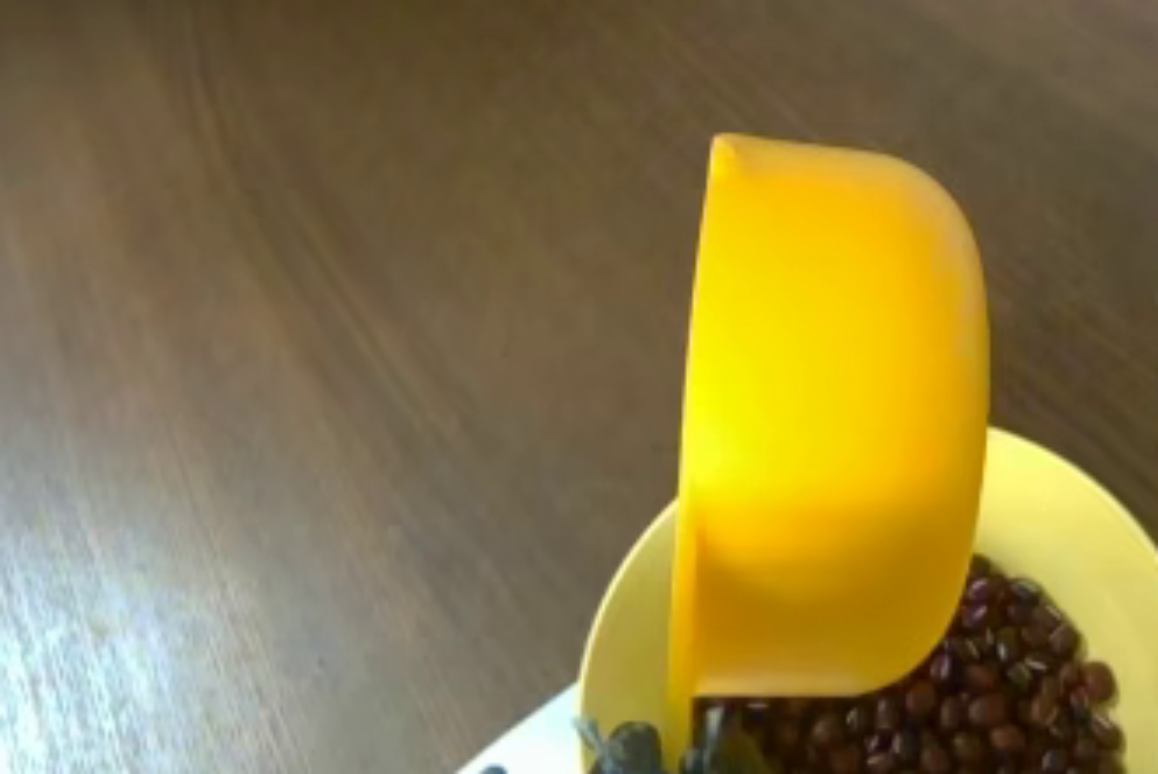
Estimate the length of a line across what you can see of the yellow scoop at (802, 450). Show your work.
True span ≈ 2.7 cm
Opposite edges: (685, 443), (982, 462)
Span in pixels = √((982 - 685)² + (462 - 443)²) = 298 px
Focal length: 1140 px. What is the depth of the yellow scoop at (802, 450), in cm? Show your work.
Depth = focal length · true span / span in pixels = 1140 · 2.7 / 298 = 10.3 cm
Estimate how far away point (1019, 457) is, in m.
0.236
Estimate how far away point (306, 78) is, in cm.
54.4
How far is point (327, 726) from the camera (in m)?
0.340
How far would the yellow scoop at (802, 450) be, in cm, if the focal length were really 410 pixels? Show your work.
Depth = focal length · true span / span in pixels = 410 · 2.7 / 298 = 3.7 cm
